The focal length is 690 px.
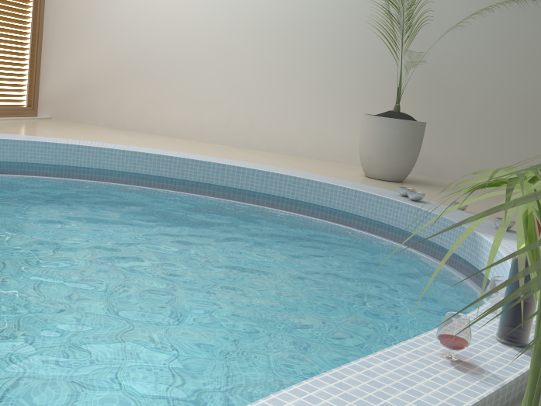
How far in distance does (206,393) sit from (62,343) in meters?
0.64

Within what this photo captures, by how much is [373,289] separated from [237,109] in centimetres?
500

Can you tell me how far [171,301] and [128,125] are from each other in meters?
6.07

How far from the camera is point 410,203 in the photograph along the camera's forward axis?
528 cm

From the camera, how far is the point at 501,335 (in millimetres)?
2357

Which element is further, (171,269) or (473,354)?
(171,269)

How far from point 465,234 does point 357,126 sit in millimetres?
7191

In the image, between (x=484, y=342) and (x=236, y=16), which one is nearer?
(x=484, y=342)

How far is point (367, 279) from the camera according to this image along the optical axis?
425 cm

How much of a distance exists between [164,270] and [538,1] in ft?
16.9

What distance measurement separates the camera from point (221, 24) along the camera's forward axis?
8534 millimetres

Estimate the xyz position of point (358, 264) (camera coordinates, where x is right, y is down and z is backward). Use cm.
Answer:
(58, 41, -459)

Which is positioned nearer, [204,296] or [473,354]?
[473,354]

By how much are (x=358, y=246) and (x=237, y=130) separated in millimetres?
3895

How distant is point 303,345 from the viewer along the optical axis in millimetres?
3006

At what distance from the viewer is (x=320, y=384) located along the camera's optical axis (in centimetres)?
181

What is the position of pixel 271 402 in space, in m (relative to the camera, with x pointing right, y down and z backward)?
(0.00, 0.48, -1.67)

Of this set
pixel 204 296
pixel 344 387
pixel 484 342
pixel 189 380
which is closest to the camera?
pixel 344 387

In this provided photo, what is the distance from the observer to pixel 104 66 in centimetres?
901

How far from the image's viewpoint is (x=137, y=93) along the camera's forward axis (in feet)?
29.3

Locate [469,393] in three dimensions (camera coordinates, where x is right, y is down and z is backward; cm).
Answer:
(54, 52, -190)

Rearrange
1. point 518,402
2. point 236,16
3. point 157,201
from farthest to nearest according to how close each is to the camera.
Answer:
point 236,16 > point 157,201 > point 518,402

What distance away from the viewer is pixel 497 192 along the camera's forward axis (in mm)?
1135
